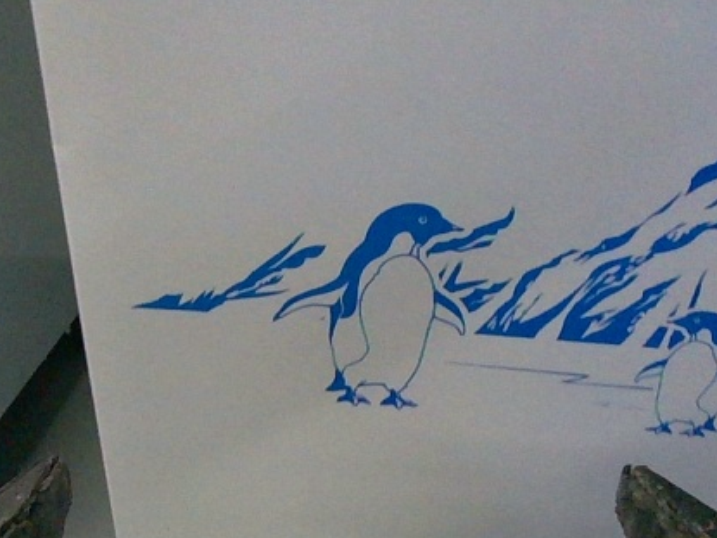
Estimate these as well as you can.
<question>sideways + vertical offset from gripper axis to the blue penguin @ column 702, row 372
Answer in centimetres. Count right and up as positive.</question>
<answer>20.2, -11.6</answer>
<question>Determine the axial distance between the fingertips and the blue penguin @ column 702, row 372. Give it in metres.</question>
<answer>0.211</answer>
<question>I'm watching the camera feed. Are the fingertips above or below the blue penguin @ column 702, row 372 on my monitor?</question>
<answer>below</answer>
